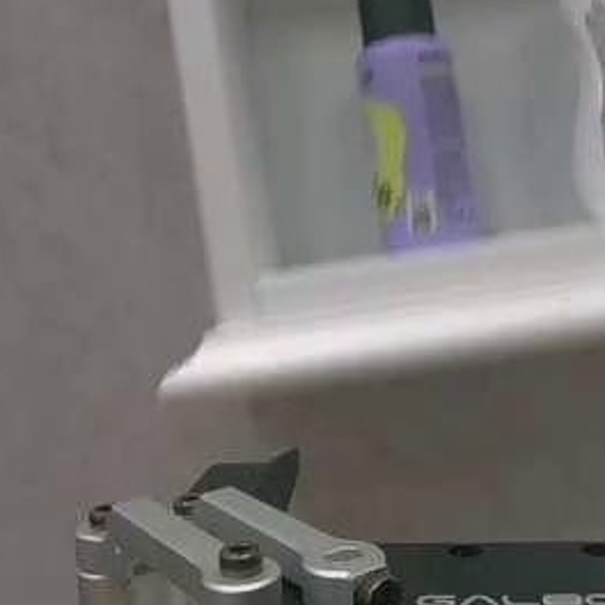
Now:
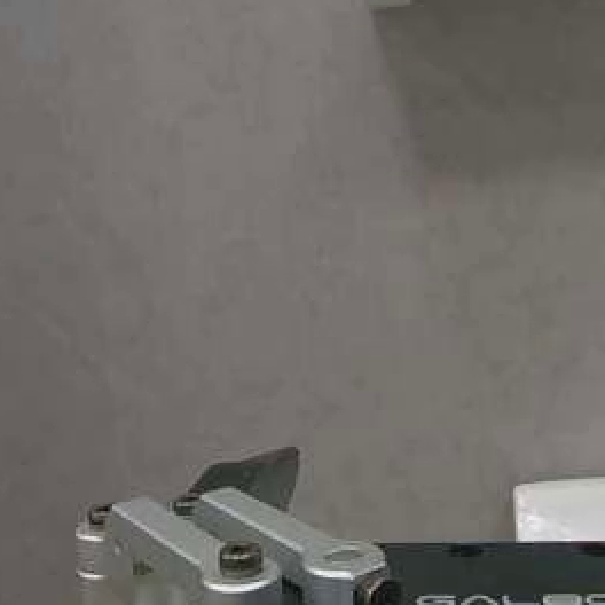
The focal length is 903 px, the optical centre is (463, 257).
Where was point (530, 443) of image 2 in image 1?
out of view
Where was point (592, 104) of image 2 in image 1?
[545, 466]
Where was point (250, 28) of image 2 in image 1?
[65, 394]
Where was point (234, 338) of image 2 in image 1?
out of view
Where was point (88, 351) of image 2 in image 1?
out of view
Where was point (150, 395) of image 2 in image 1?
out of view
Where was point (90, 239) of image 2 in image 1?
out of view
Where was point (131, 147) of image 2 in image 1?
out of view
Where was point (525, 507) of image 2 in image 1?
out of view
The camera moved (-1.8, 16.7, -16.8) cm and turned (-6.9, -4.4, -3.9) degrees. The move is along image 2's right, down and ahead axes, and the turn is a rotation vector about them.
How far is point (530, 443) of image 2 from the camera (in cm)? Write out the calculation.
In image 1: out of view, so can't triangulate
Depth by eye ≈ 69.3 cm
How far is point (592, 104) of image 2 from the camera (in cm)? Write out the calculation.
In image 1: (545, 466)
Lens distortion: small
With the camera's turn undone = (545, 466) rotated by (6.9, 4.4, 3.9) degrees = (602, 363)
Parallax in y = 363 − 104 = 259 px
Pixels from centre = 363 − 257 = 106 px
Depth = (focal length × move down − pixels from centre × move ahead) / parallax = (903 × 16.7 − 106 × (-16.8)) / 259 = (15080.1 − (-1780.8)) / 259 = 16860.9 / 259 = 65.1 cm
